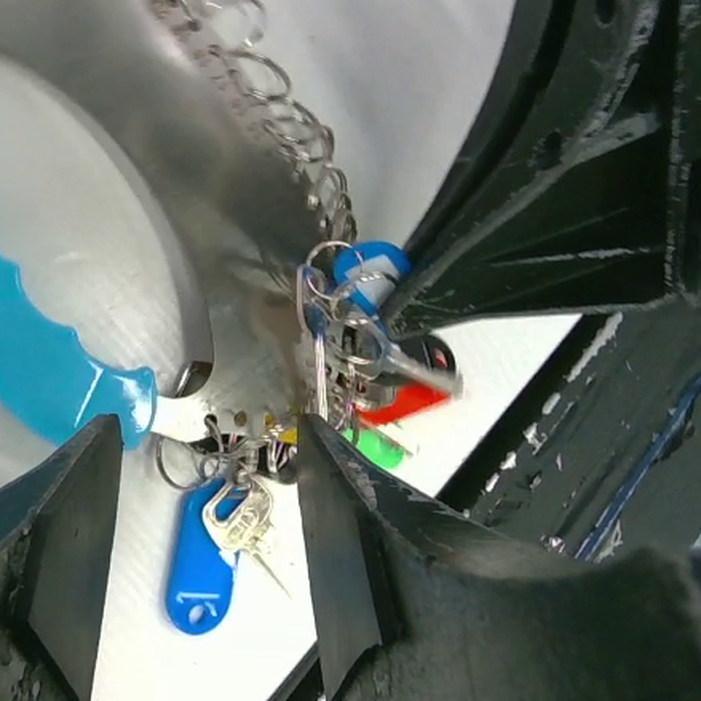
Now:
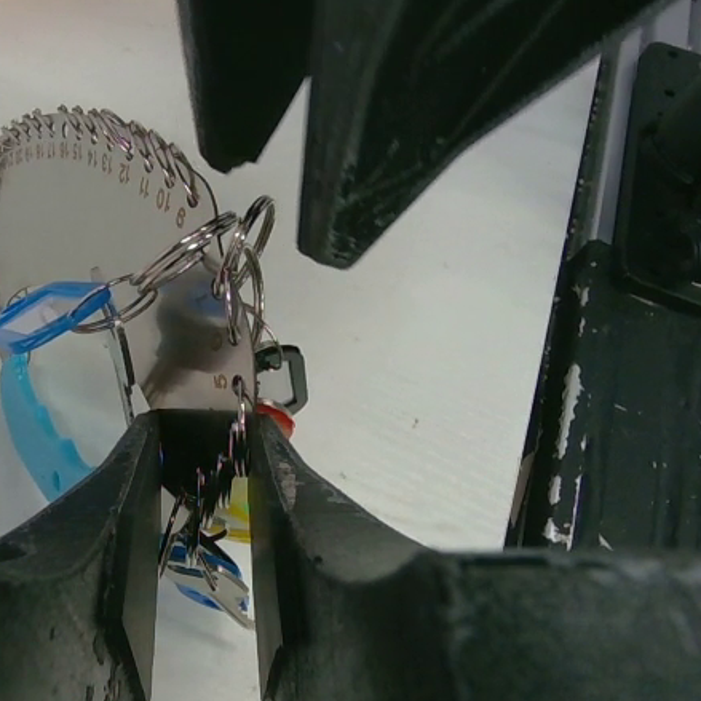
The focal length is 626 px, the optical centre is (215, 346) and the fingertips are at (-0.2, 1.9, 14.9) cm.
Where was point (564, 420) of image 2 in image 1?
[587, 352]
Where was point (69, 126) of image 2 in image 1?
out of view
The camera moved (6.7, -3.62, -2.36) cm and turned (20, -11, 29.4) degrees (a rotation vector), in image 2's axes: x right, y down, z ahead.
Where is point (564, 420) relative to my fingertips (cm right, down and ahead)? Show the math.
Match in image 1: (587, 352)
Lens distortion: small
Without the rotation = (587, 352) rotated by (-20, 11, -29.4) degrees = (778, 333)
Shift in x = 778 - 564 = 214 px
Pixels from centre = 778 - 215 = 563 px
Depth = (focal length * move right - pixels from centre * move ahead) / shift = (626 * 6.7 - 563 * (-2.36)) / 214 = (4194.2 - (-1328.68)) / 214 = 5522.88 / 214 = 25.8 cm
Right of the camera = (x - centre x) * depth / focal length = (564 - 215) * 25.8 / 626 = 14.4 cm
Down from the camera = (y - centre y) * depth / focal length = (420 - 346) * 25.8 / 626 = 3.0 cm
From the fingertips = (right, down, depth) - fingertips = (14.4, 3.0, 25.8) - (-0.2, 1.9, 14.9) = (14.6, 1.1, 10.9) cm
Between the fingers? no
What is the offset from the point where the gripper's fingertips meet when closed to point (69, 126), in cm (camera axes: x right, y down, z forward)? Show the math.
Match in image 1: out of view, so can't triangulate
Depth by eye ~ 16.2 cm
Right of the camera = (x - centre x) * depth / focal length = (69 - 215) * 16.2 / 626 = -3.8 cm
Down from the camera = (y - centre y) * depth / focal length = (126 - 346) * 16.2 / 626 = -5.7 cm
From the fingertips = (right, down, depth) - fingertips = (-3.8, -5.7, 16.2) - (-0.2, 1.9, 14.9) = (-3.6, -7.6, 1.3) cm
Between the fingers? no
